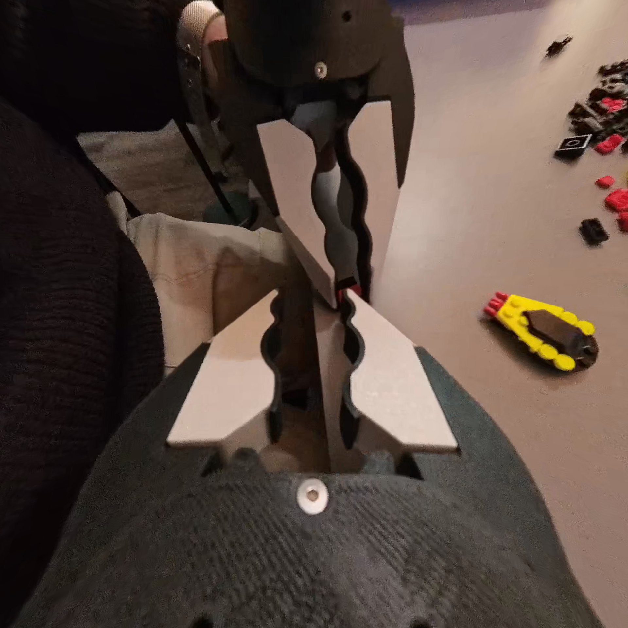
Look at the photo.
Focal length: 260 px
Which object has the greater depth, the surface at (335, 123) or the surface at (450, 189)?
That's the surface at (450, 189).
Say whether the surface at (154, 65) is located less than 40 centimetres from the camera that shot this.
Yes.
Distance from camera: which is greater, the surface at (409, 317) or the surface at (466, 131)?
The farther one is the surface at (466, 131).
